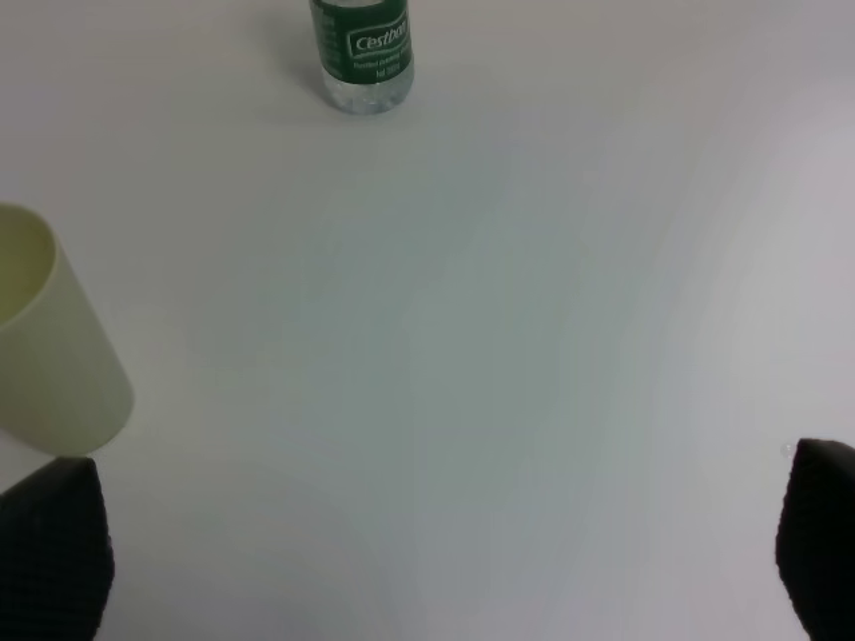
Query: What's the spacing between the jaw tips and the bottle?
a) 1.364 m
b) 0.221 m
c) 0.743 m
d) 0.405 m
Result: d)
